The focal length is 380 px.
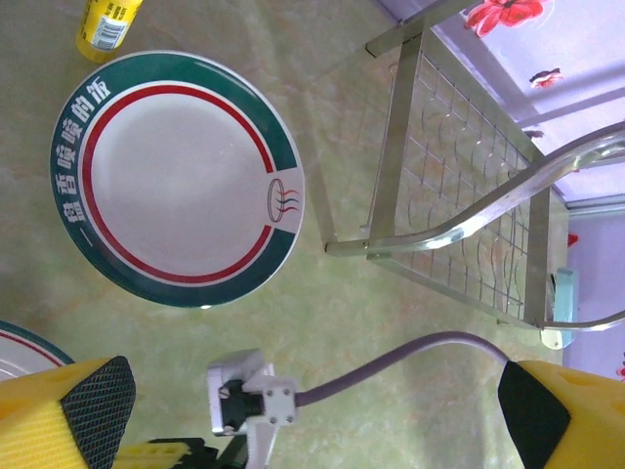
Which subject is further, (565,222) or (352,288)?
(565,222)

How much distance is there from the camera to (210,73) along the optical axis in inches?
12.42

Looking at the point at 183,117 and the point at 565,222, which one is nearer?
the point at 183,117

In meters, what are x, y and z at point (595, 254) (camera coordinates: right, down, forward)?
(0.640, 0.046, 0.860)

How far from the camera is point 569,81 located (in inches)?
23.17

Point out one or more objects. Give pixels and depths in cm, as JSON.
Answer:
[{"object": "green-banded plate", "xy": [177, 176], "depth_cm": 30.6}]

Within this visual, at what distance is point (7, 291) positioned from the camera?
0.778 feet

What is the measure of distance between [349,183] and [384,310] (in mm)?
154

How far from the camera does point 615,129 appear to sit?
0.228 m

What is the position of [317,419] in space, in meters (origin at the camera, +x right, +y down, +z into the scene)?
(0.005, 0.183, 0.377)

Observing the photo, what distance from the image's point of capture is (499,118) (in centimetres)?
56.5

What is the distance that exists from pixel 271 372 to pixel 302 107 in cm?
27.3

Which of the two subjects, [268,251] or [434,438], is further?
[434,438]

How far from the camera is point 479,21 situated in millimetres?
524

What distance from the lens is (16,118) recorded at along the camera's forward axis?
0.248 meters

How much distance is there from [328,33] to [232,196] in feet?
0.777

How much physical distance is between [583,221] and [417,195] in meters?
0.638

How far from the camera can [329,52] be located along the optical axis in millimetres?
434
